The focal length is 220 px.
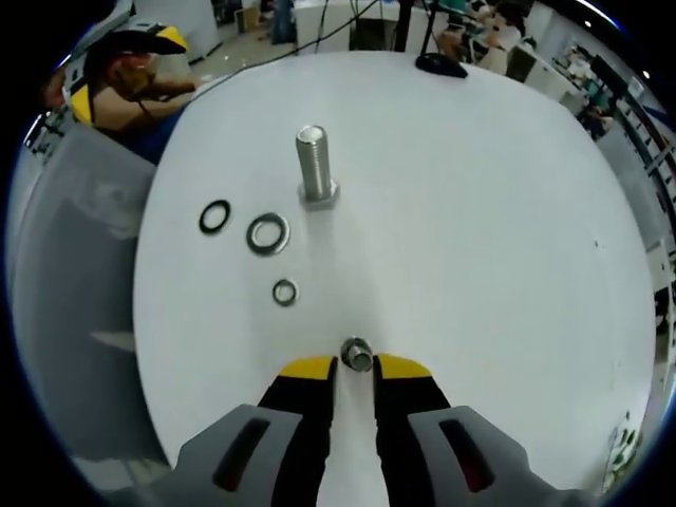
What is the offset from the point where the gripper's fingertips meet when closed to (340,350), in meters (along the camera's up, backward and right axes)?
(0.002, -0.012, -0.007)

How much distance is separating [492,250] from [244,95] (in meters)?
0.37

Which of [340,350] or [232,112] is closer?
[340,350]

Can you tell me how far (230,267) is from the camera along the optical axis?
156mm

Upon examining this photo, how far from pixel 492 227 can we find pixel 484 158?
9.2 cm

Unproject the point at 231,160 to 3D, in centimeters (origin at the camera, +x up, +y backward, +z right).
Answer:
(10.1, -19.4, -11.7)

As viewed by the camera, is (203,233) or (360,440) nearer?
(360,440)

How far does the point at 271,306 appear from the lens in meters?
0.15

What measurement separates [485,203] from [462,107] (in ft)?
0.59

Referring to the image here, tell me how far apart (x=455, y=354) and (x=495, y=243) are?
0.10 m

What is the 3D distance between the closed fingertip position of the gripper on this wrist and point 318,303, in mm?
44

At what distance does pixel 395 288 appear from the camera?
0.15 metres

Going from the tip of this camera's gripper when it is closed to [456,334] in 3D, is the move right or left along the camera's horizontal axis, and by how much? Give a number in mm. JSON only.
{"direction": "right", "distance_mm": 75}

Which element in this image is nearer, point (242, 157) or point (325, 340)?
point (325, 340)

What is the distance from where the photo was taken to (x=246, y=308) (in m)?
0.15

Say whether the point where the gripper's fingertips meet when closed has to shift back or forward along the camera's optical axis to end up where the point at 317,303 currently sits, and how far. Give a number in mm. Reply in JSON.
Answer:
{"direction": "forward", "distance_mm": 22}

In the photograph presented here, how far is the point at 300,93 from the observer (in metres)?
0.23

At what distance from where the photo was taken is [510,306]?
0.14 meters

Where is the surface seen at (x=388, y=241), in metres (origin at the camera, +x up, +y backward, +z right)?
(0.013, -0.163, 0.031)

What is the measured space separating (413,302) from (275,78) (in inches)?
14.55

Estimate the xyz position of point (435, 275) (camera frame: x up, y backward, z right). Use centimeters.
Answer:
(-1.2, -15.4, 6.6)

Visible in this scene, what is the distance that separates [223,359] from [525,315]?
0.24 metres

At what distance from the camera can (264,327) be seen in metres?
0.14

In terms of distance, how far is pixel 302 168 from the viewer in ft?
0.46

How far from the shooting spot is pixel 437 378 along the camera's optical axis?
0.13 metres

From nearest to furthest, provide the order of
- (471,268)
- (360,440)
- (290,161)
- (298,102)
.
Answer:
1. (360,440)
2. (471,268)
3. (290,161)
4. (298,102)

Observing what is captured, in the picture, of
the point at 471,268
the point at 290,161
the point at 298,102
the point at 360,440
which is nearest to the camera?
the point at 360,440
